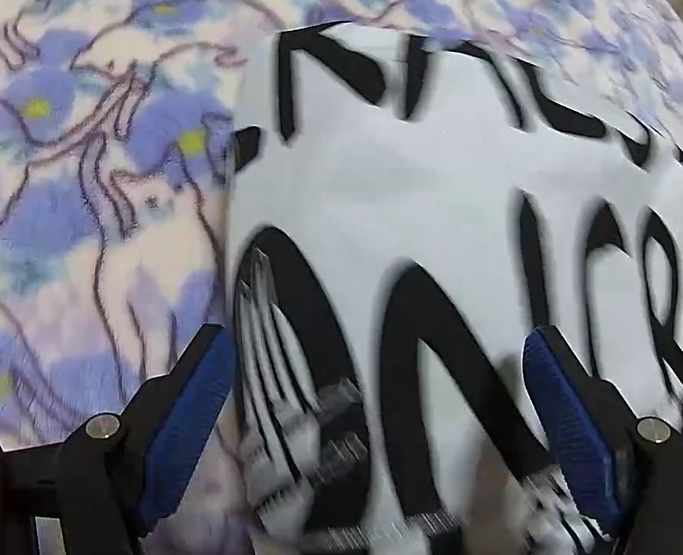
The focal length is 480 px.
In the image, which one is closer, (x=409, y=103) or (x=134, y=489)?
(x=134, y=489)

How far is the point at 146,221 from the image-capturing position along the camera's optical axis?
0.610 feet

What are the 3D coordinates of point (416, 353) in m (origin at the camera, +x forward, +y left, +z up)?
(0.137, -0.022, -0.023)

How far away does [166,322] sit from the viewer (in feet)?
0.583

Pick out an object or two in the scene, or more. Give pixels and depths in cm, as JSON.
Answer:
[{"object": "purple flowered blanket", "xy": [29, 119], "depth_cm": 17.2}]

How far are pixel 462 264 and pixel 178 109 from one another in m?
0.149

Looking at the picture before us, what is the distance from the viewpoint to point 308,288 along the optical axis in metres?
0.140

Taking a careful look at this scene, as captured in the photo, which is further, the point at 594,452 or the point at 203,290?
the point at 203,290

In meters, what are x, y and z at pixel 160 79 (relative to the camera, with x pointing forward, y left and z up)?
(0.204, 0.090, 0.093)

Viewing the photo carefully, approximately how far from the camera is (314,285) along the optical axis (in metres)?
0.141

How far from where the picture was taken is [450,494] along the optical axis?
125 millimetres

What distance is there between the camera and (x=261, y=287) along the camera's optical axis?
0.476 feet

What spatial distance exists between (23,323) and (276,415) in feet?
0.348

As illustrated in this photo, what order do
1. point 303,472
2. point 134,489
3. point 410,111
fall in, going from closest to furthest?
1. point 134,489
2. point 303,472
3. point 410,111

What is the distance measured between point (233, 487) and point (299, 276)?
0.285 feet

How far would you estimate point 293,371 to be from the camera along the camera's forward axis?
13.5 centimetres

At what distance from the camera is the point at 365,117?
16.0cm

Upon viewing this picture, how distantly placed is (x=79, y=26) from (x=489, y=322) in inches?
9.38
